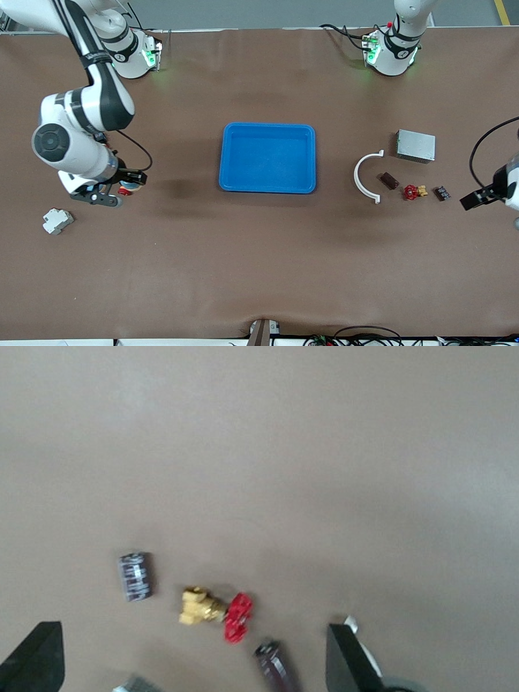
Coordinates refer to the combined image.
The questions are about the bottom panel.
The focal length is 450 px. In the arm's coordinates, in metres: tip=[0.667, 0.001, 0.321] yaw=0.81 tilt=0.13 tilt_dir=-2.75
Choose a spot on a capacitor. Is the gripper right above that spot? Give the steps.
Capacitor: pixel (135, 577)
Spot straight below the gripper: (248, 525)
Error right in the picture ≈ -0.119 m
Error up in the picture ≈ -0.052 m
Picture right, in the arm's axes = (cos(yaw), sin(yaw)) = (cos(0.81), sin(0.81)) = (0.689, 0.724)
Picture up, in the arm's axes = (-sin(yaw), cos(yaw)) = (-0.724, 0.689)
Move = error right × picture right + error up × picture up = -0.119 × (0.689, 0.724) + (-0.052) × (-0.724, 0.689) = (-0.044, -0.122) m
Goal = tip + move = (0.667, 0.001) + (-0.044, -0.122) = (0.623, -0.121) m
Distance to move = √((-0.044)² + (-0.122)²) = 0.130 m
Lined up (within 0.02 m)? 0.130 ≥ 0.02, so no
